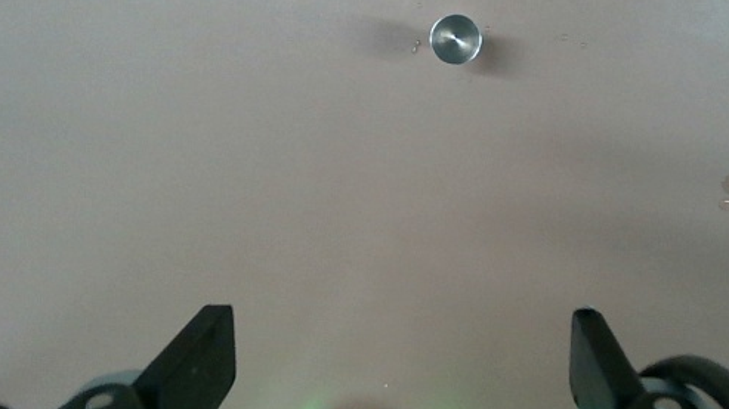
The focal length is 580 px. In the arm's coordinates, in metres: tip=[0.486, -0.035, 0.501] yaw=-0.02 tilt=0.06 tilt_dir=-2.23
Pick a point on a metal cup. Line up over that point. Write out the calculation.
Metal cup: pixel (456, 40)
Where the gripper would land: (446, 117)
Gap right in the picture ≈ 0.013 m
Gap up in the picture ≈ 0.087 m
Picture right, in the arm's axes = (cos(yaw), sin(yaw)) = (cos(-0.02), sin(-0.02)) = (1.000, -0.020)
Picture up, in the arm's axes = (-sin(yaw), cos(yaw)) = (0.020, 1.000)
Move = gap right × picture right + gap up × picture up = 0.013 × (1.000, -0.020) + 0.087 × (0.020, 1.000) = (0.015, 0.087) m
Goal = tip + move = (0.486, -0.035) + (0.015, 0.087) = (0.501, 0.052) m
Distance to move = √(0.015² + 0.087²) = 0.088 m
Lined up before moving (within 0.02 m)? 0.088 ≥ 0.02, so no
